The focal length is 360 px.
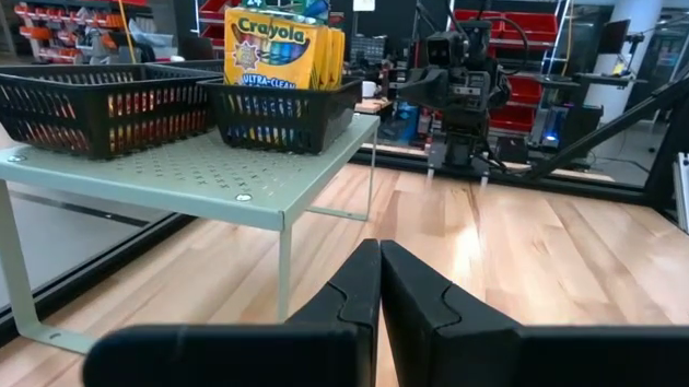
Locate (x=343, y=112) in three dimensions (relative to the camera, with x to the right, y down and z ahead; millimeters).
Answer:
(0, -76, 332)

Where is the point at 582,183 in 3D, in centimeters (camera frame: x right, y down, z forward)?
(47.4, -2.1, 69.4)

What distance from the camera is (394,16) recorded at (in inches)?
158.12

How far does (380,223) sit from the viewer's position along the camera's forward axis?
1.708 ft

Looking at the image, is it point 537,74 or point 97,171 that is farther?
point 537,74

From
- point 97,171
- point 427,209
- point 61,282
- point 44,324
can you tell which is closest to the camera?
point 97,171

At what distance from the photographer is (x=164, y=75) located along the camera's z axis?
0.36 meters

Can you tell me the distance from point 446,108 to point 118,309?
0.51 metres

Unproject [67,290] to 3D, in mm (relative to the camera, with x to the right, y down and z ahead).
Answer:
(-260, 91, 330)

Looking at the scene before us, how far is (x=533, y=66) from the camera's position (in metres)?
3.63

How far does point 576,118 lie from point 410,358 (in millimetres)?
3996

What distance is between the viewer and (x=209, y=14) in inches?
179.66

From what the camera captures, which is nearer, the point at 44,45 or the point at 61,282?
the point at 61,282

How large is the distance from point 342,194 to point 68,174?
430 millimetres

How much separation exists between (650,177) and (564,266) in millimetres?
366

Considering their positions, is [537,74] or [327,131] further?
[537,74]

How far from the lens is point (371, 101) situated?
2085 millimetres

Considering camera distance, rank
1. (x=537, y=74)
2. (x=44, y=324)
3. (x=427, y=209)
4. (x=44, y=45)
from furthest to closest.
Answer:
(x=537, y=74)
(x=44, y=45)
(x=427, y=209)
(x=44, y=324)

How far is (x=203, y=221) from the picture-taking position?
1.622ft

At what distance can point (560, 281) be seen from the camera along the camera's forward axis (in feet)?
1.35

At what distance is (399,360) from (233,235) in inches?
16.34

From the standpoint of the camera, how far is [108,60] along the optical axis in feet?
7.83

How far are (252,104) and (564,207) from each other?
0.59 metres
